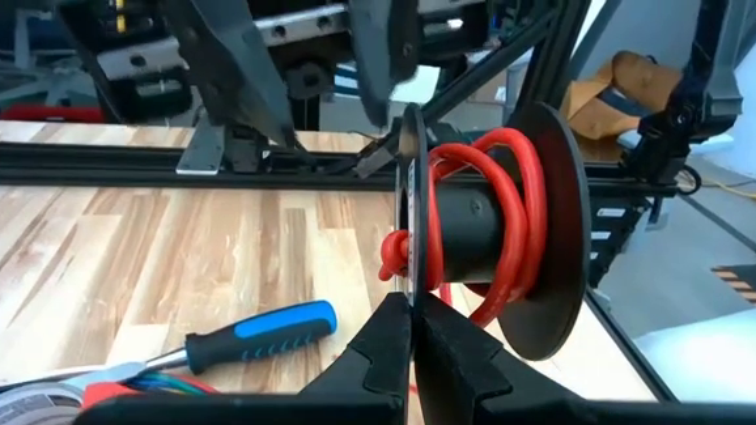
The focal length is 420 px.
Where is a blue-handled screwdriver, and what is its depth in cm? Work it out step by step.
Position in the image: (283, 328)
Edge pixels: (146, 368), (335, 315)
Apparent size = √((335 - 146)² + (368 - 315)²) = 196 px
Actual size ≈ 14.7 cm
Depth = focal length × actual size / apparent size = 420 × 14.7 / 196 = 31.5 cm
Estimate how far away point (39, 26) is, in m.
2.229
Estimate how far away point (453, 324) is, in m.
0.081
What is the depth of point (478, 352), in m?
0.070
